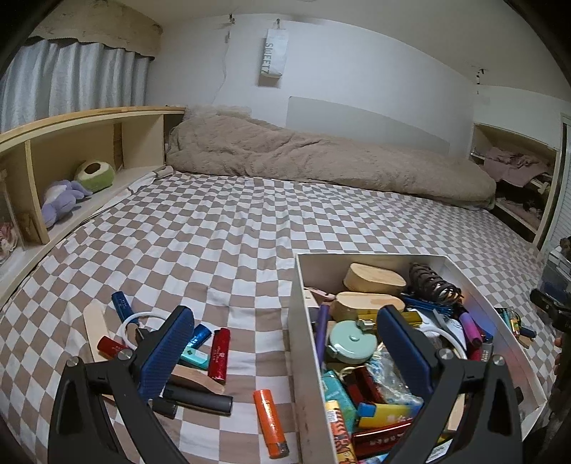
Query: Give me the direct distance from point (244, 74) to point (314, 377). In m, please.
Result: Around 1.329m.
Query: Is point (244, 74) at less than 2m from the camera? True or false?
Result: True.
Query: How far back from the lens is point (435, 292) (m)?
Result: Around 0.222m.
Query: So which is further, point (161, 371) or point (455, 187)?
Result: Point (455, 187).
Query: what is distance of point (314, 377) to the camera
In m, please.
Result: Around 0.140m.
Query: depth of point (177, 199)
In m, please.
Result: Around 0.615m.
Query: Please report the distance between the lens and point (265, 84). In m, please.
Result: Around 0.969m.
